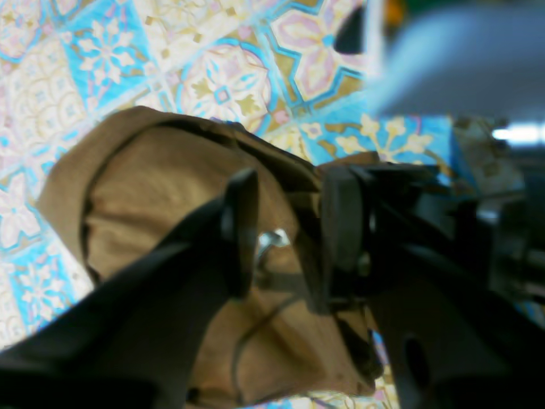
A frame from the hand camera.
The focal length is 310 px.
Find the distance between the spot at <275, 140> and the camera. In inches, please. about 8.9 in
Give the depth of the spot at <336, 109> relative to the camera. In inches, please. about 8.2 in
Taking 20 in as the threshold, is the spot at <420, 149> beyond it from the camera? no
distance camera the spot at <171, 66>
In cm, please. about 25.9 cm
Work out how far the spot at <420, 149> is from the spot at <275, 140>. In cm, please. about 10.0 cm
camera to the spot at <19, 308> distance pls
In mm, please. about 349 mm
